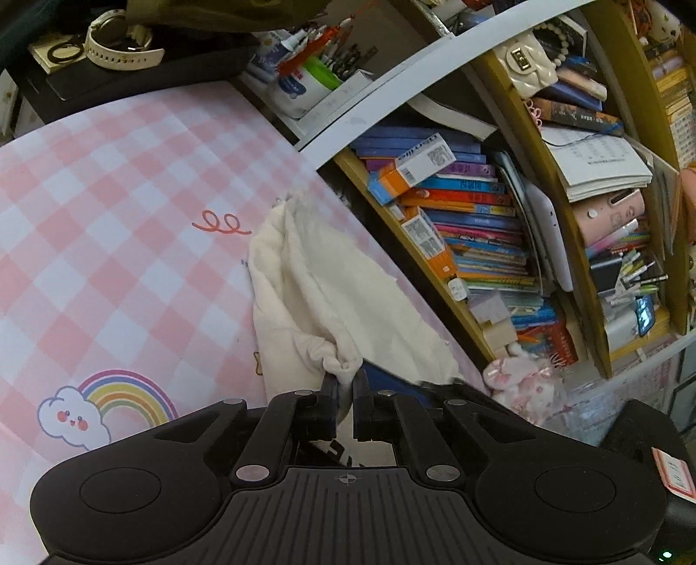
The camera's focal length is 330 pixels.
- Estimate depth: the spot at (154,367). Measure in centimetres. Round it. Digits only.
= 16
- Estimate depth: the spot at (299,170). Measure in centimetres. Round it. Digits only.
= 43
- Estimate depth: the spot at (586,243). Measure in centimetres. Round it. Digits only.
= 48
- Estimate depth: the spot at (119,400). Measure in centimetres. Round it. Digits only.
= 14
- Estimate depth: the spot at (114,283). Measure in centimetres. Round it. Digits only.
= 16
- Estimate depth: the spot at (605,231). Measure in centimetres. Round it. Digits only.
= 46
